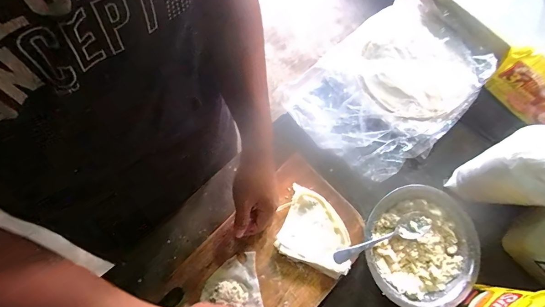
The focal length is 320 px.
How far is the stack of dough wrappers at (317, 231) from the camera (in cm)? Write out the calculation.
Edge pixels: (277, 232), (351, 266)
True span across the line of sight ≈ 12.8 cm
Span in the image = √((351 - 277)² + (266 - 232)²) = 81 px
Depth = focal length × true span / span in the image = 320 × 12.8 / 81 = 50.6 cm
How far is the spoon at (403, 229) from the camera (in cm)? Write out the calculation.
Edge pixels: (334, 253), (431, 220)
True span across the line of sight ≈ 15.9 cm
Span in the image = √((431 - 334)² + (253 - 220)²) = 102 px
Depth = focal length × true span / span in the image = 320 × 15.9 / 102 = 49.9 cm
